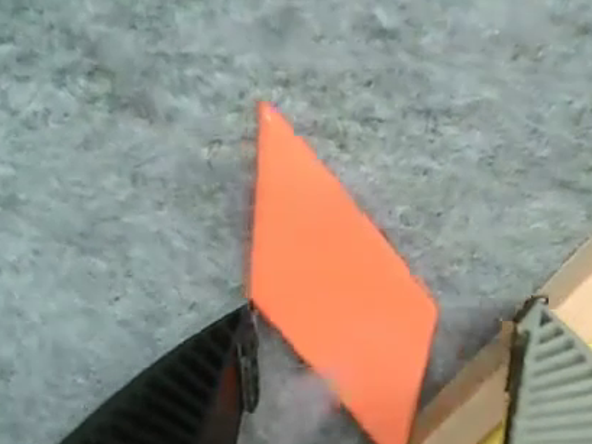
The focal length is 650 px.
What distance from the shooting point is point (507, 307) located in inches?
4.93

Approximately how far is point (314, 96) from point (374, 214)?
0.079 feet

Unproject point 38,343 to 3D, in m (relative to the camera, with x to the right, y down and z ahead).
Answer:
(-0.050, 0.024, 0.128)

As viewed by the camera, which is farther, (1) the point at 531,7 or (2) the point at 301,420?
(2) the point at 301,420

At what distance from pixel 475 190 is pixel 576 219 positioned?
2.0cm

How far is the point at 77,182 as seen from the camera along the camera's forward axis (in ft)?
0.379

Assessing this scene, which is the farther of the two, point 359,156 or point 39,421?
point 39,421

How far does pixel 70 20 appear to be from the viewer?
0.346 ft

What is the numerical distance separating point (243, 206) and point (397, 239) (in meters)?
0.029

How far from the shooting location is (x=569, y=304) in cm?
11.6

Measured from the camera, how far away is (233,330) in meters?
0.118

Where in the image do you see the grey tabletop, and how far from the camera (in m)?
(20, 99), 0.110 m

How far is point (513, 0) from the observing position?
0.104 meters

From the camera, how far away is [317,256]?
0.397ft

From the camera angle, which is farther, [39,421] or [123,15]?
[39,421]

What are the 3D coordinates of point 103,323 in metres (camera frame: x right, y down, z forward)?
(-0.037, 0.020, 0.126)

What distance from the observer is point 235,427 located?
11.8 centimetres

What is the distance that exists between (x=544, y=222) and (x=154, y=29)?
7.6 centimetres
